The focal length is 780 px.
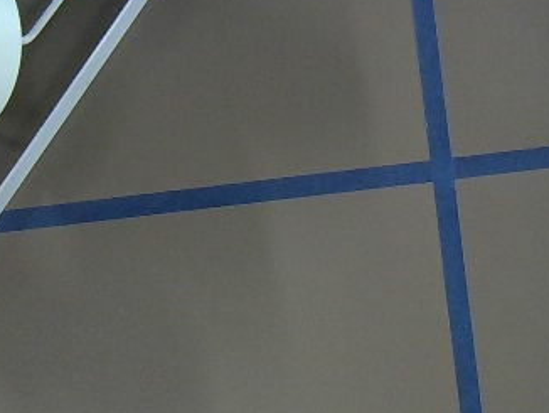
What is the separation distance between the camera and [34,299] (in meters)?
0.361

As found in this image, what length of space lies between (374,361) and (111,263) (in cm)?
12.5

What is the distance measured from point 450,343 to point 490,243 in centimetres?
4.8

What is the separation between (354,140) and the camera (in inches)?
13.84

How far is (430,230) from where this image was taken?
346mm

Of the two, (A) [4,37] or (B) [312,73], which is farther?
(B) [312,73]

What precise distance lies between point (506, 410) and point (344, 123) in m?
0.147

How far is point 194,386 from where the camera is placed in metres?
0.352

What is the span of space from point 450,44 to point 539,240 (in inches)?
3.80

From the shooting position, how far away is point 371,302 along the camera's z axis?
13.63 inches

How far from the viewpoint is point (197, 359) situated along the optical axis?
1.156ft

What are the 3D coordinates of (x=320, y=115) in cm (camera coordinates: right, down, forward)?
(2.1, -4.1, 35.4)

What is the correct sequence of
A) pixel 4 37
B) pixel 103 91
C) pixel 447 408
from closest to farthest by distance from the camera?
pixel 4 37, pixel 447 408, pixel 103 91

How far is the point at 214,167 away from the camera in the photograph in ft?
1.171

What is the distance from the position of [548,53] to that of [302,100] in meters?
0.112

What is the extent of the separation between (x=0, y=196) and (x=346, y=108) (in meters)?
0.158

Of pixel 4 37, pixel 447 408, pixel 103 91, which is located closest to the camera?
pixel 4 37

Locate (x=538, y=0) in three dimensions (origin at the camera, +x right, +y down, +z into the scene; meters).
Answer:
(0.118, -0.093, 0.347)

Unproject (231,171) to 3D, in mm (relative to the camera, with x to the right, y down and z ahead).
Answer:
(-19, -16, 356)

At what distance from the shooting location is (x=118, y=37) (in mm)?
362

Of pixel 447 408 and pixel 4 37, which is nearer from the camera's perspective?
pixel 4 37

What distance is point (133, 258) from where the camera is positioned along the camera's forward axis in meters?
0.358
